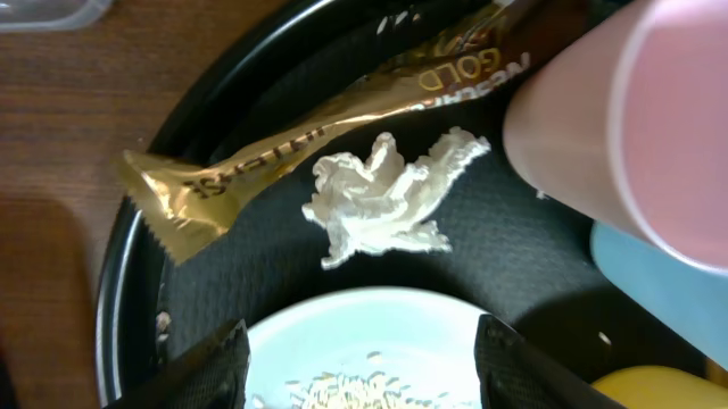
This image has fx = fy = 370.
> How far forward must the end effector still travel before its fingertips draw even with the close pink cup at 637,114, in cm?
1.4 centimetres
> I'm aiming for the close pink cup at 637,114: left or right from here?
right
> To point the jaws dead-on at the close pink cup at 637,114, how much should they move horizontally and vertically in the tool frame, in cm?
6.3 centimetres to the right, 5.4 centimetres up
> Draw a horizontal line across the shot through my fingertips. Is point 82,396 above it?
no
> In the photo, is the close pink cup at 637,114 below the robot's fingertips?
no
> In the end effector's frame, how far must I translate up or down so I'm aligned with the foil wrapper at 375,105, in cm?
4.9 centimetres up
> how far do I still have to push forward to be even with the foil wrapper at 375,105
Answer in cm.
5.2 centimetres
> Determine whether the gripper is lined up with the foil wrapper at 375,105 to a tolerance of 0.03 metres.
no
